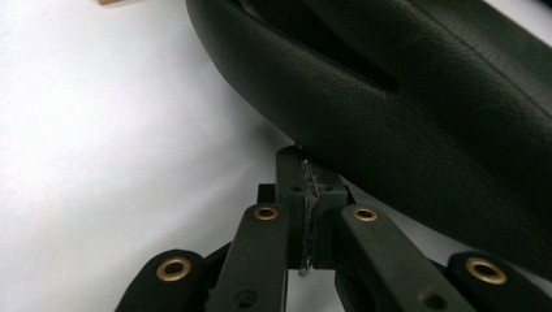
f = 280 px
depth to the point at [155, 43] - 14.6 cm
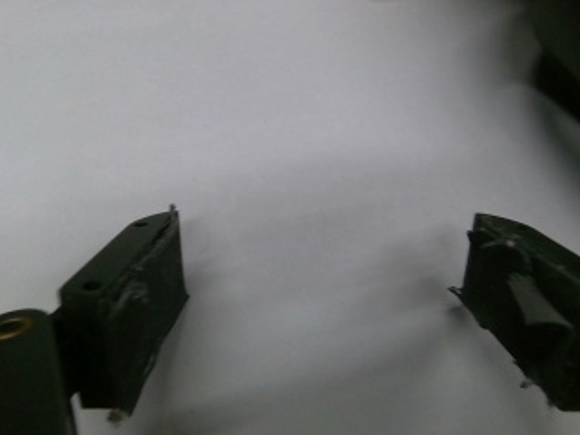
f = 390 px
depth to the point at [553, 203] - 12.3 cm
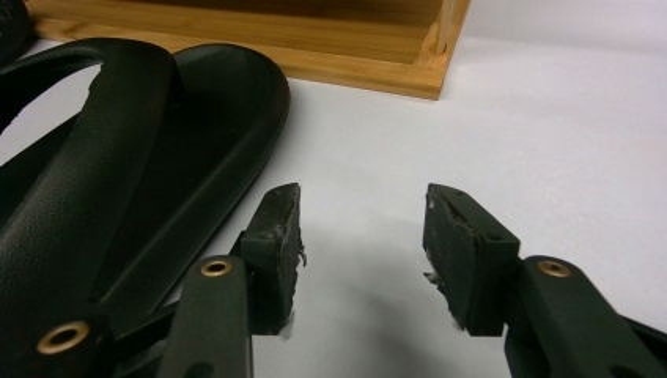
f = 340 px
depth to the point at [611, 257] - 12.9 cm
